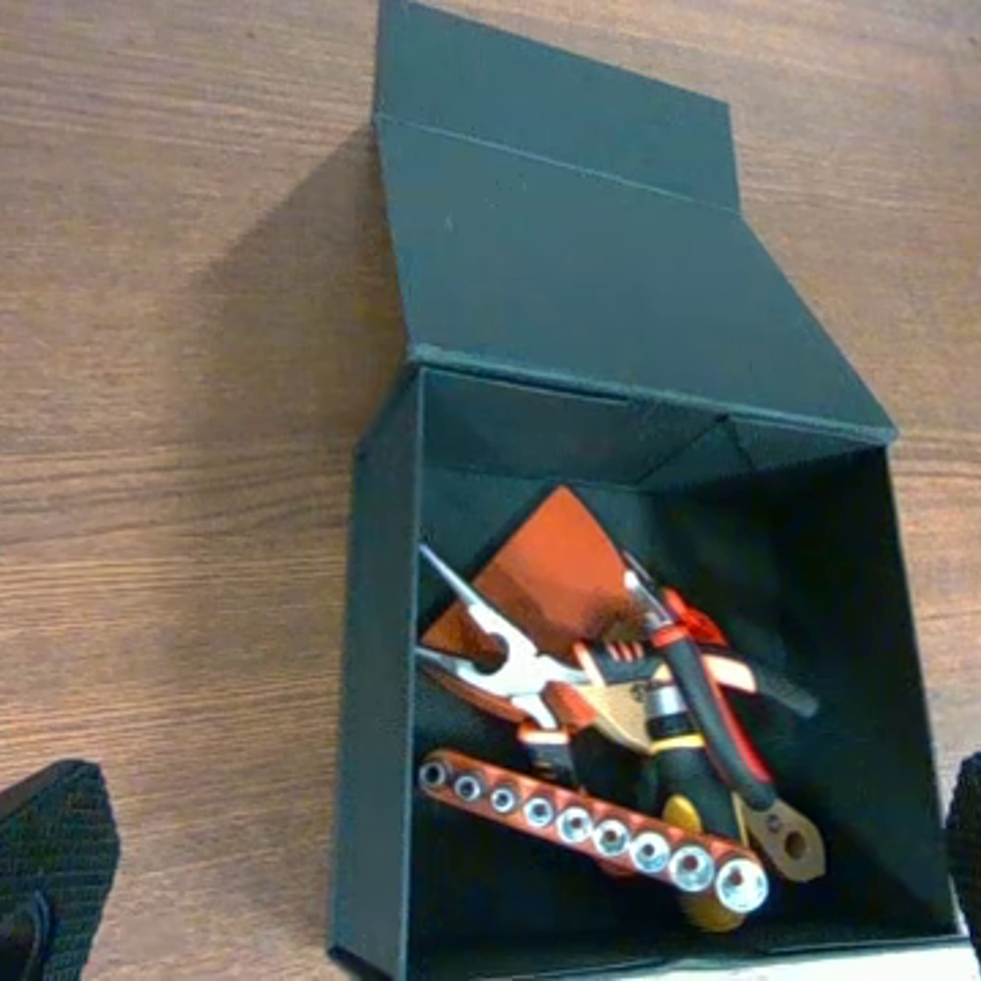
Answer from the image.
- the box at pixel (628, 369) L/R of the jaws: Right.
- fingertips → the flap lid: 283 mm.
